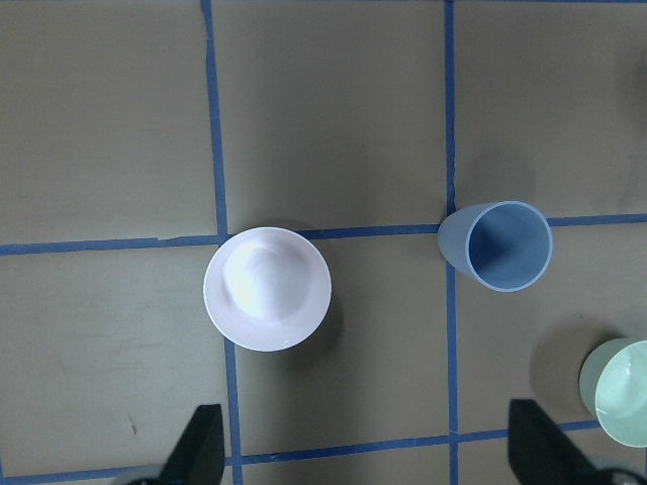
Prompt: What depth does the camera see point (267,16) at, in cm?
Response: approx. 45.2 cm

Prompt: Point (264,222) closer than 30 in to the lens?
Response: yep

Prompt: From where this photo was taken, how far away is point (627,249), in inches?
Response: approx. 20.9 in

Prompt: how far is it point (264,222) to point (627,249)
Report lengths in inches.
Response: approx. 15.9 in

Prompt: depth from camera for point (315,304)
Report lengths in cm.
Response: approx. 47.8 cm

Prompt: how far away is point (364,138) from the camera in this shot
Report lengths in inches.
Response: approx. 18.9 in

